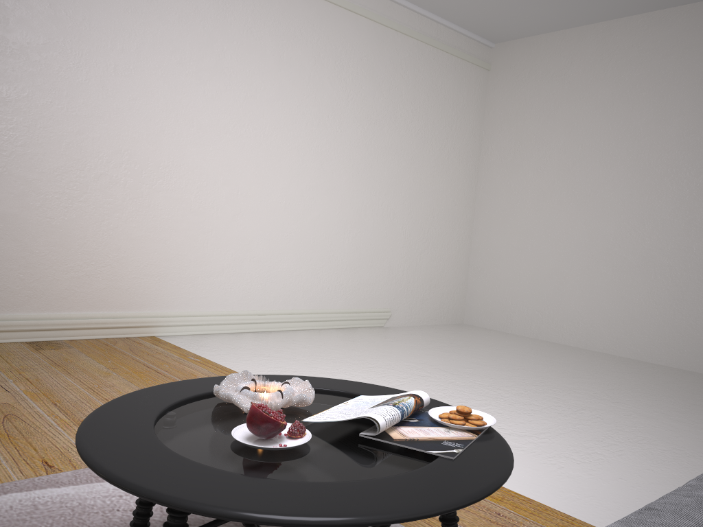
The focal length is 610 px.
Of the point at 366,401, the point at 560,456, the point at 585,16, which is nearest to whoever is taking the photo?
the point at 366,401

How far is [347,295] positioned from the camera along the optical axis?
229 inches

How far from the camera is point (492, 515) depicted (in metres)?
2.02

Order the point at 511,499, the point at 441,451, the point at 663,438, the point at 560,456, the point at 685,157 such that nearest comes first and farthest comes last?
the point at 441,451
the point at 511,499
the point at 560,456
the point at 663,438
the point at 685,157

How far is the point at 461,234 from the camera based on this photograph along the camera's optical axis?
6.89 meters

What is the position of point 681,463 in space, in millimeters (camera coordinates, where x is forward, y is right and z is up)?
(2765, 1390, -907)

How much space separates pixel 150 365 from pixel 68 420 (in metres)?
1.08

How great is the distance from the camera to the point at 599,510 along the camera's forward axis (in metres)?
2.16

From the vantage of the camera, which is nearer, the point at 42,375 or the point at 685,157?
the point at 42,375

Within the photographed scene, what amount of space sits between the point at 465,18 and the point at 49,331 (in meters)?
4.80

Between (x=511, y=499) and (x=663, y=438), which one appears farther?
(x=663, y=438)

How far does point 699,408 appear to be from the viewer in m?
3.88

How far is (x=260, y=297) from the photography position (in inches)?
202

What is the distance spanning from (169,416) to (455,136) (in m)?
5.72

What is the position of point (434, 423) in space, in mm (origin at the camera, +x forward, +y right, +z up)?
(1476, 142, -386)

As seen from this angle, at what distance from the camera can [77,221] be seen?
4.10m

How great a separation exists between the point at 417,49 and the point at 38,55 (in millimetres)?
3534

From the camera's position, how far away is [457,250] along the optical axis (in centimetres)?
687

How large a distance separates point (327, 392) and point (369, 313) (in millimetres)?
4271

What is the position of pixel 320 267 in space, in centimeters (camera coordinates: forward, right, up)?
(556, -50, -3)

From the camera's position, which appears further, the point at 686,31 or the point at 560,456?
the point at 686,31

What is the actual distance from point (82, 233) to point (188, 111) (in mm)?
1184

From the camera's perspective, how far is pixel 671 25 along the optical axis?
18.0 feet
